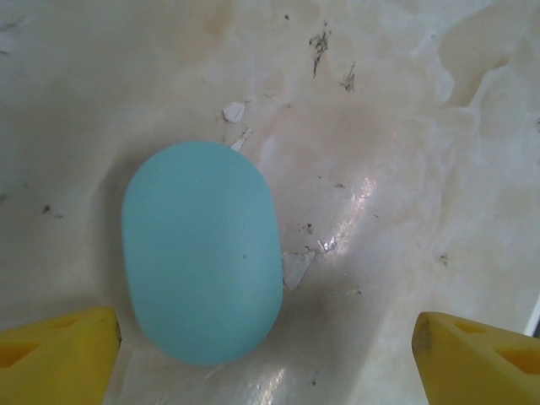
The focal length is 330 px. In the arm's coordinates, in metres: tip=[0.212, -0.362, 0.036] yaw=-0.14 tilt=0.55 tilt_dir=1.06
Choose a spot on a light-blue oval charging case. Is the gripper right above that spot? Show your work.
Light-blue oval charging case: at (201, 236)
Spot straight below the gripper: (267, 326)
Error right in the image ≈ -0.019 m
Error up in the image ≈ 0.026 m
Image right, in the arm's axes = (cos(yaw), sin(yaw)) = (cos(-0.14), sin(-0.14)) = (0.990, -0.140)
Image up, in the arm's axes = (-sin(yaw), cos(yaw)) = (0.140, 0.990)
Move = error right · image right + error up · image up = -0.019 · (0.990, -0.140) + 0.026 · (0.140, 0.990) = (-0.015, 0.028) m
Goal = tip + move = (0.212, -0.362) + (-0.015, 0.028) = (0.197, -0.334) m
Distance to move = √((-0.015)² + 0.028²) = 0.032 m
Lined up (within 0.02 m)? 0.032 ≥ 0.02, so no
